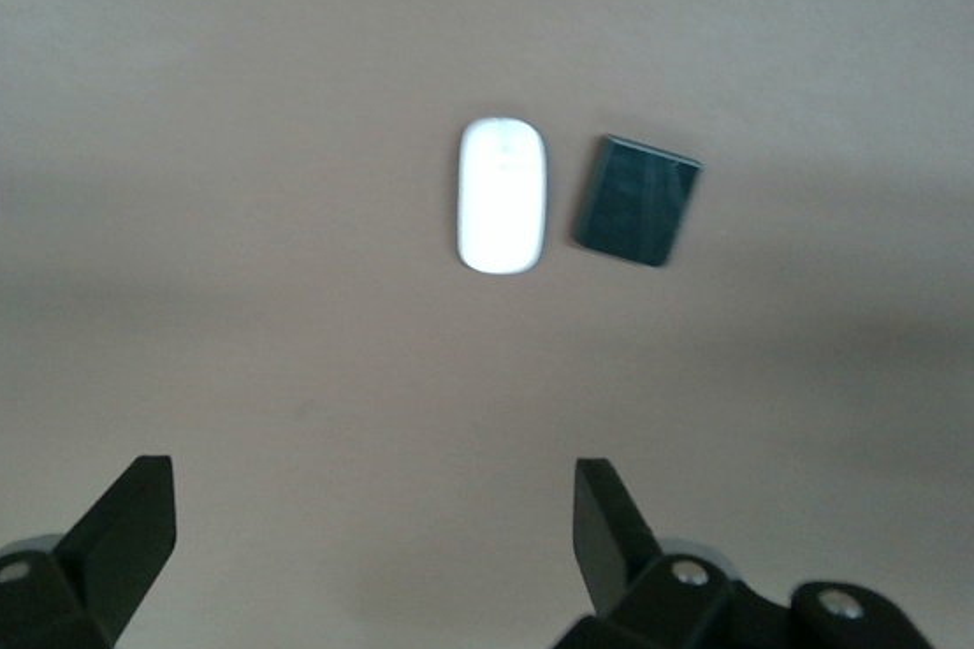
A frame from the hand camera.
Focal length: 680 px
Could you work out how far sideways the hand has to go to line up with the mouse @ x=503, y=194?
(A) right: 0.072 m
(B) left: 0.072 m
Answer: (A)
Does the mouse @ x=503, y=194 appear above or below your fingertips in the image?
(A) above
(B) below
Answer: (A)
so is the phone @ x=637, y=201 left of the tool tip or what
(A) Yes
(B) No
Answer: (B)
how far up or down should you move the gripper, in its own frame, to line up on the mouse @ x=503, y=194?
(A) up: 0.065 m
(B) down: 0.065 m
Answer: (A)
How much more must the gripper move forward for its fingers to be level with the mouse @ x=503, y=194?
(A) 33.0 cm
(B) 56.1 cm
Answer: (A)
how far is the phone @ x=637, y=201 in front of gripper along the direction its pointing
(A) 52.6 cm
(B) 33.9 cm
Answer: (B)
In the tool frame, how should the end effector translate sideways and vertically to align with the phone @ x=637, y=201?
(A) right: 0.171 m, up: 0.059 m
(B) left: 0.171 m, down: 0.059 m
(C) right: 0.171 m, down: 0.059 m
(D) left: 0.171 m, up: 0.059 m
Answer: (A)
